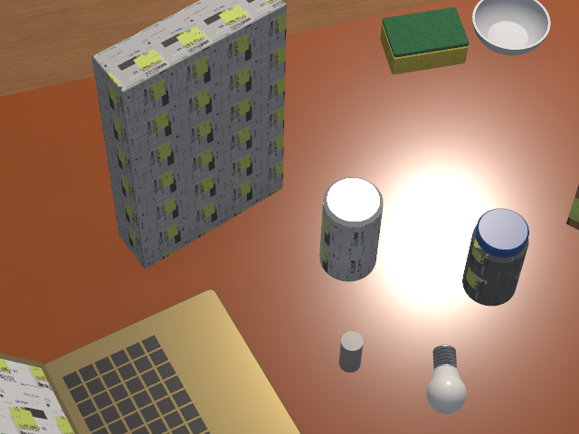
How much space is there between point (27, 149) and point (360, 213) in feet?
1.470

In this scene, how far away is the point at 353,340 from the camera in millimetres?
1531

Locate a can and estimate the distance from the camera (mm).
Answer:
(350,229), 1536 mm

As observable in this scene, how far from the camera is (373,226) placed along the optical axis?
1546mm

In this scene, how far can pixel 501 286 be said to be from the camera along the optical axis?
5.163ft

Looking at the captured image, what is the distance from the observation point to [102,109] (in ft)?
4.767

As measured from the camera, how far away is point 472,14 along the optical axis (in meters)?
1.816

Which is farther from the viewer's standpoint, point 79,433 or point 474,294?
point 474,294

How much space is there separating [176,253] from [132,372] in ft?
0.553

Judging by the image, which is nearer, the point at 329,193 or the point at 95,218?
the point at 329,193

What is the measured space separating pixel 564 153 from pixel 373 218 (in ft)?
1.080

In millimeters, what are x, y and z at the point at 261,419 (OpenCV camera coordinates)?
(-31, 217, 1519)

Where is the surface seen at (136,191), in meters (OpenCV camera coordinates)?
(-0.163, -0.027, 1.505)

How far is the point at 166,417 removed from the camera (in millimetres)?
1517

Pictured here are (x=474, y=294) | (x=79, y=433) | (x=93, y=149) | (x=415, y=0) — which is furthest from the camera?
(x=415, y=0)

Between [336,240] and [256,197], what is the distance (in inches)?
6.11

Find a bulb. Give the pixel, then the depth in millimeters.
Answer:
(445, 382), 1512 millimeters

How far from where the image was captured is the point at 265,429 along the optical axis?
1512 mm

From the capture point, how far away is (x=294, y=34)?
184.0 centimetres
